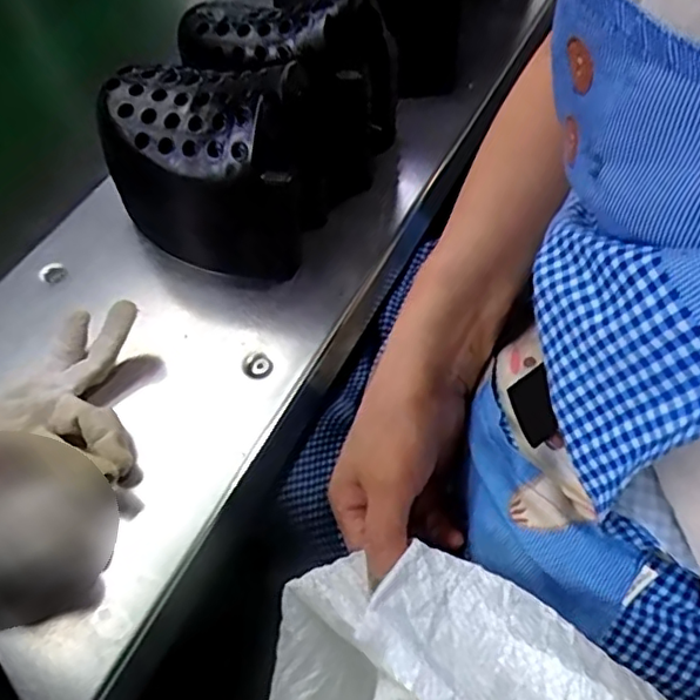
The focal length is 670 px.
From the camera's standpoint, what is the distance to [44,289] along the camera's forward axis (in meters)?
0.47

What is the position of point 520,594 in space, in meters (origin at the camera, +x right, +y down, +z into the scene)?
(0.073, 0.105, 0.288)

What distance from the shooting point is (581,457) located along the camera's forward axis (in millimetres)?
237

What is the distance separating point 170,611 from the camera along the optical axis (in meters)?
0.35

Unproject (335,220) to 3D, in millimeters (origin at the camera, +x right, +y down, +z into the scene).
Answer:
(-11, -95, 492)

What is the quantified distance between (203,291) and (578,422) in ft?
0.97

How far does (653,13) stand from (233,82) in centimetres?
28.1

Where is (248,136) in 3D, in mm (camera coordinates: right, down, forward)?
(-59, -124, 391)

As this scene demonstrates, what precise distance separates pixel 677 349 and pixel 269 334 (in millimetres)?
285

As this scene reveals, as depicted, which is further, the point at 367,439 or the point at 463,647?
the point at 367,439

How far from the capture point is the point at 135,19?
0.77 metres

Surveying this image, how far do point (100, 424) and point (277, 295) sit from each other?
141mm

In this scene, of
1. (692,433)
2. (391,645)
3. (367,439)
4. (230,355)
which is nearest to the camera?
(692,433)

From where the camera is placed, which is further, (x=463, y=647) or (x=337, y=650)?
(x=337, y=650)

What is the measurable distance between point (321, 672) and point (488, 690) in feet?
0.37

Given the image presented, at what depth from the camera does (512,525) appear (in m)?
0.32

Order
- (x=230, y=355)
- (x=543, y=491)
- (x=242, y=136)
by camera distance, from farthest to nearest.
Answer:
(x=230, y=355), (x=242, y=136), (x=543, y=491)

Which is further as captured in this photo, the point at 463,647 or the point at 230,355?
the point at 230,355

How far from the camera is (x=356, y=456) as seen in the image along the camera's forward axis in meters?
0.34

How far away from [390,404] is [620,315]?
0.15m

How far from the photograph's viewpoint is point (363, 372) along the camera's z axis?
0.55m

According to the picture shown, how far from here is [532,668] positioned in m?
0.25

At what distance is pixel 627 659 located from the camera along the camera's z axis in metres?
0.30
